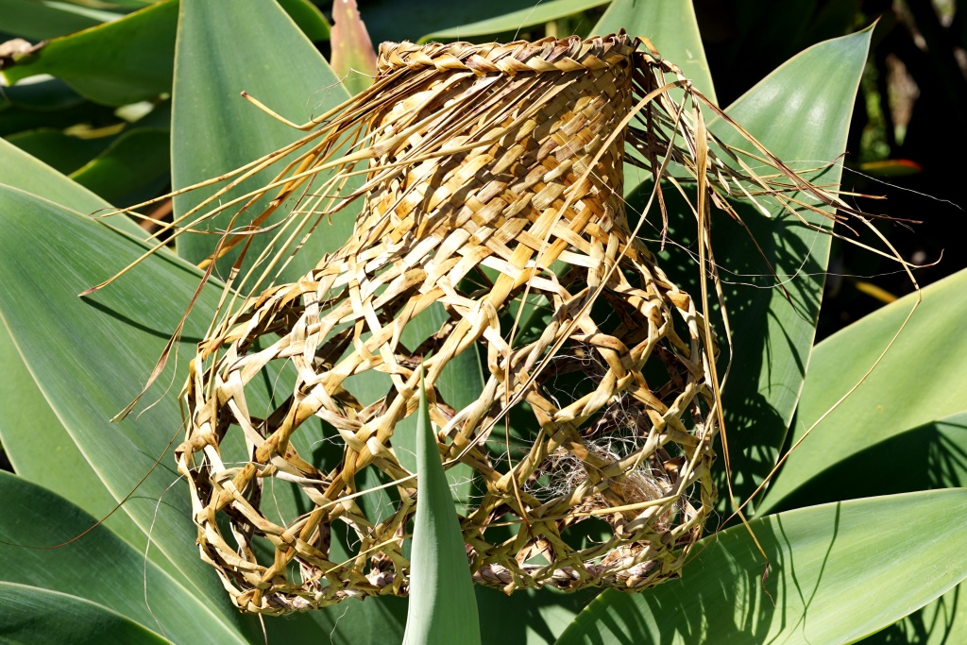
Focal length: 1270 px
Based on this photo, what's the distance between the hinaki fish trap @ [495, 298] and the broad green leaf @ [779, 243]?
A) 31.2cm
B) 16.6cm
A
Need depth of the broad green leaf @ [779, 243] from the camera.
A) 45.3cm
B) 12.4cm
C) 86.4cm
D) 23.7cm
C
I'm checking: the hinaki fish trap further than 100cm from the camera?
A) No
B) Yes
A
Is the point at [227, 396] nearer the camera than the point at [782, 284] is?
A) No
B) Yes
B
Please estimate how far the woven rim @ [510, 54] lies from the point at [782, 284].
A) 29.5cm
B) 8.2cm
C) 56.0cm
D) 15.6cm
A
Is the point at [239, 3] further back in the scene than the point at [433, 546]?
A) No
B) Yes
B
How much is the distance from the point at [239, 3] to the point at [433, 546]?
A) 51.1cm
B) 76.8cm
A
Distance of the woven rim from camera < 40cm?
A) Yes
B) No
B
